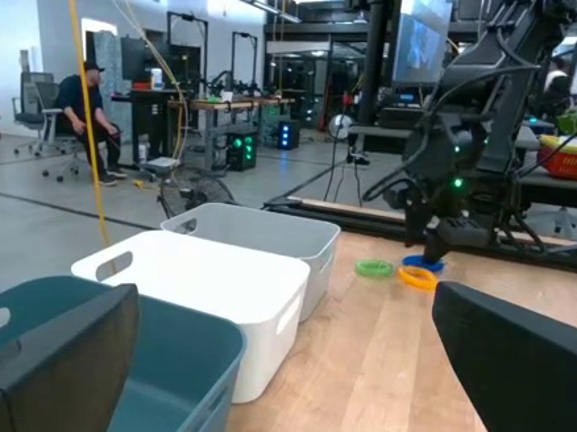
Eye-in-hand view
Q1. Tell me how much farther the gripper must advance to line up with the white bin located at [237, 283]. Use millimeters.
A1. About 306 millimeters.

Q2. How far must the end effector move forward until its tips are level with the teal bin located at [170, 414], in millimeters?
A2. About 157 millimeters.

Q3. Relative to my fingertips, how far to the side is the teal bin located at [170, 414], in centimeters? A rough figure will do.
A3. Left 7 centimeters.

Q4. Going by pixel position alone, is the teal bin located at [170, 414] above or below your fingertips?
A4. Below.

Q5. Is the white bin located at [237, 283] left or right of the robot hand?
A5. Left.

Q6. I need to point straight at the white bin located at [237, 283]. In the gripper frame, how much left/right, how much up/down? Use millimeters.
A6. Left 17 millimeters, down 159 millimeters.

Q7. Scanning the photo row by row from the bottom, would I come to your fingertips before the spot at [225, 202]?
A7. Yes.

